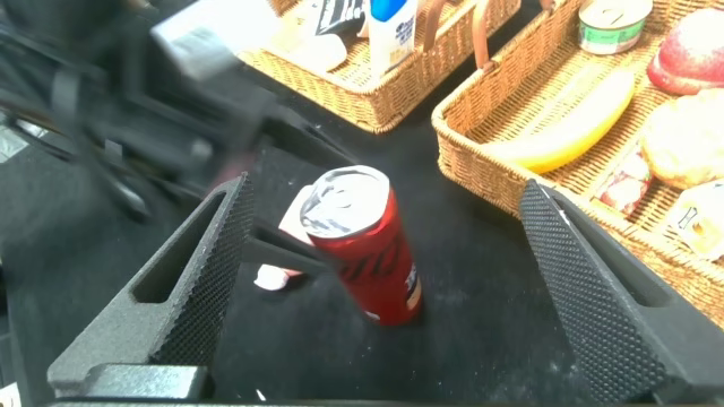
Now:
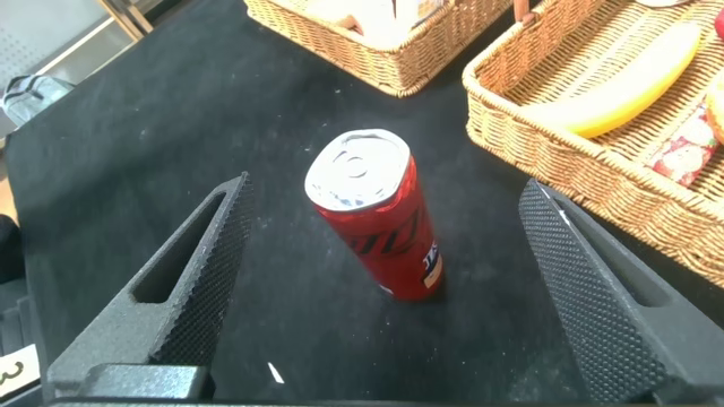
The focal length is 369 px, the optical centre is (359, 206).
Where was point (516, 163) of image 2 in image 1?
[483, 195]
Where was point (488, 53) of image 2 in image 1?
[453, 97]
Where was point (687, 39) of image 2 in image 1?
[625, 83]
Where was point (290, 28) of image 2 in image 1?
[273, 69]
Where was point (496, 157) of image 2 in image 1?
[465, 190]
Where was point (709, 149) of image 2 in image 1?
[646, 182]
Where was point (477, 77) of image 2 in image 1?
[445, 118]
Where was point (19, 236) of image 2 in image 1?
[2, 273]
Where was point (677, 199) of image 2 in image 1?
[616, 228]
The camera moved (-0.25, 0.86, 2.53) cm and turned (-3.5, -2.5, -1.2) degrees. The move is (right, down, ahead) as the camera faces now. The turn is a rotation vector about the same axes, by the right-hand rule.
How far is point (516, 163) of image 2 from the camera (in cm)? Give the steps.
Match in image 1: (483, 195)
Lens distortion: small
With the camera's turn undone = (483, 195) rotated by (3.5, 2.5, 1.2) degrees = (502, 175)
Disparity in x = 502 - 516 = -14 px
Pixels from centre = 502 - 359 = 143 px
Depth = (focal length * move right - pixels from centre * move ahead) / disparity = (369 * (-0.25) - 143 * 2.53) / (-14) = (-92.25 - 361.79) / (-14) = -454.04 / (-14) = 32.4 cm
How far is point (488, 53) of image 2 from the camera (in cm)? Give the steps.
Match in image 1: (453, 97)
Lens distortion: small
With the camera's turn undone = (453, 97) rotated by (3.5, 2.5, 1.2) degrees = (475, 73)
Disparity in y = 73 - 53 = 20 px
Pixels from centre = 73 - 206 = -133 px
Depth = (focal length * move down - pixels from centre * move ahead) / disparity = (369 * 0.86 - (-133) * 2.53) / 20 = (317.34 - (-336.49)) / 20 = 653.83 / 20 = 32.7 cm
